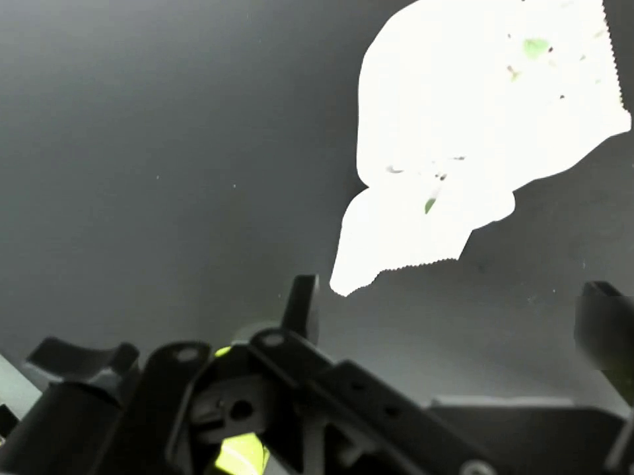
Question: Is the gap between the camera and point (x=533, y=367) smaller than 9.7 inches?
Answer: No

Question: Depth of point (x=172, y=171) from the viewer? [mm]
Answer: 361 millimetres

